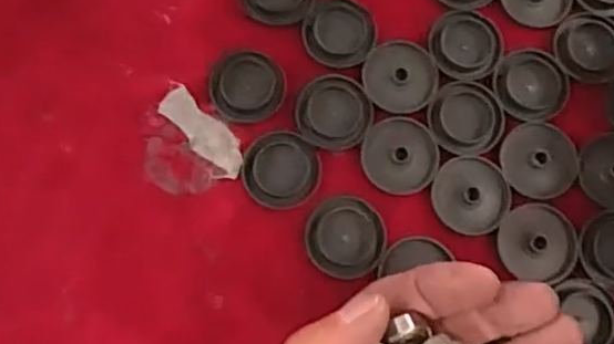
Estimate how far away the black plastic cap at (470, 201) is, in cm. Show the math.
Edge pixels: (430, 196), (510, 196)
Physical size ≈ 3.4 cm
Size in pixels = 510 - 430 = 80 px
Focal length ≈ 730 px
Distance = focal length * physical size / size in pixels = 730 * 3.4 / 80 = 31.0 cm
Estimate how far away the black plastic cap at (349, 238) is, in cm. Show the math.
Edge pixels: (345, 196), (345, 280)
Physical size ≈ 3.5 cm
Size in pixels = 280 - 196 = 84 px
Distance = focal length * physical size / size in pixels = 730 * 3.5 / 84 = 30.4 cm
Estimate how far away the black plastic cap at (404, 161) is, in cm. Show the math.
Edge pixels: (359, 156), (440, 156)
Physical size ≈ 3.5 cm
Size in pixels = 440 - 359 = 81 px
Distance = focal length * physical size / size in pixels = 730 * 3.5 / 81 = 31.5 cm
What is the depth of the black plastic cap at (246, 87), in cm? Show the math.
Edge pixels: (208, 87), (285, 87)
Physical size ≈ 3.4 cm
Size in pixels = 285 - 208 = 77 px
Distance = focal length * physical size / size in pixels = 730 * 3.4 / 77 = 32.2 cm
